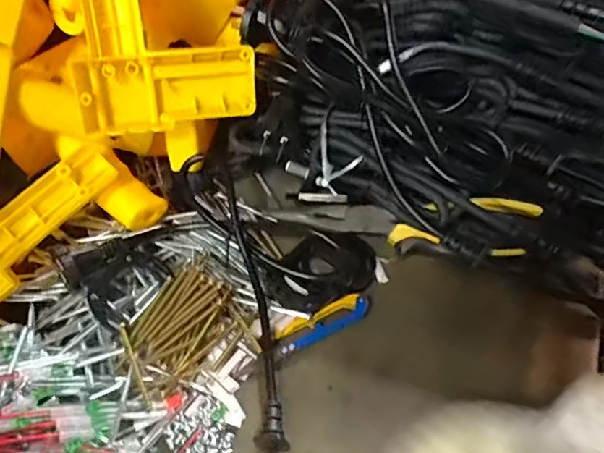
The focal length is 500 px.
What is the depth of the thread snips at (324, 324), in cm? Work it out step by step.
Edge pixels: (277, 349), (371, 300)
Physical size ≈ 6.9 cm
Apparent size = √((371 − 277)² + (349 − 300)²) = 106 px
Distance from the camera = focal length × physical size ÷ apparent size = 500 × 6.9 ÷ 106 = 32.5 cm
